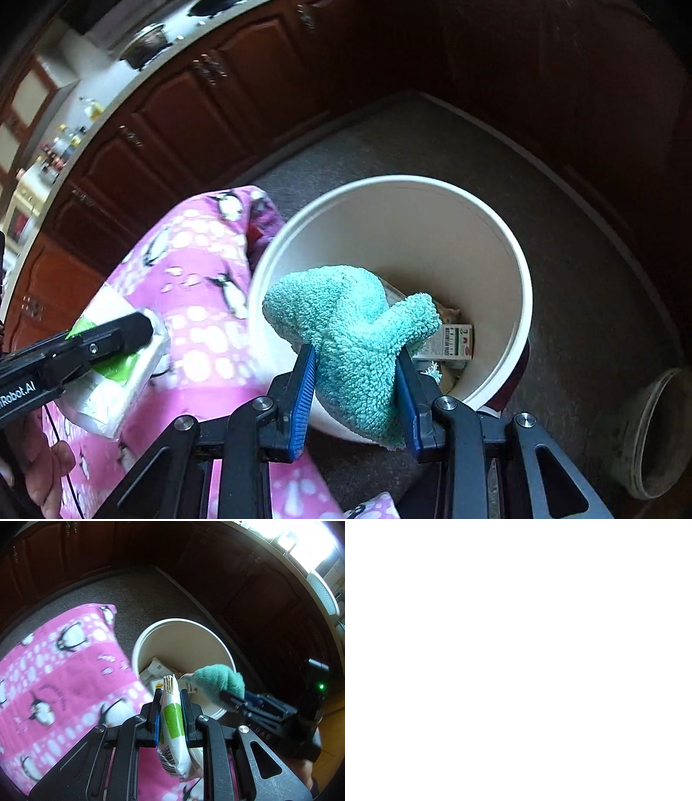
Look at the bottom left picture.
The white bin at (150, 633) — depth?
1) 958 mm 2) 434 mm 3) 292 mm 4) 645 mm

3) 292 mm

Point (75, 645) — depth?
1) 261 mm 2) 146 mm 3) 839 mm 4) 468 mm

2) 146 mm

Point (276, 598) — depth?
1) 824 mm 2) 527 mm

2) 527 mm

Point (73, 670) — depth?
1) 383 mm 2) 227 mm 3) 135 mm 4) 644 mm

3) 135 mm

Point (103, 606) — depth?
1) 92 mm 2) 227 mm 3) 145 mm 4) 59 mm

2) 227 mm

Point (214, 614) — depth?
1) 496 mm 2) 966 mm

2) 966 mm

